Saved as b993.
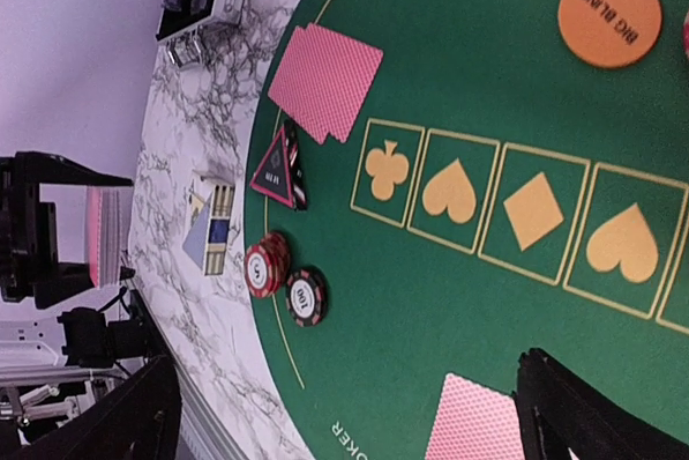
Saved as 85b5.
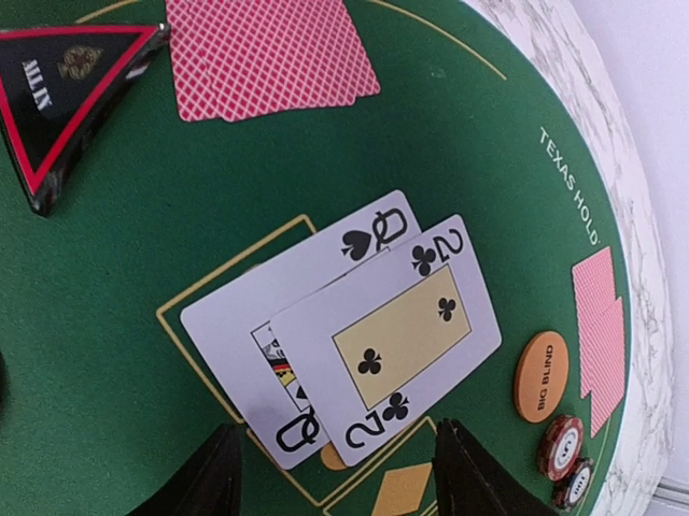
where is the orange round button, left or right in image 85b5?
right
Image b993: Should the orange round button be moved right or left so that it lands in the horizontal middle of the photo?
left
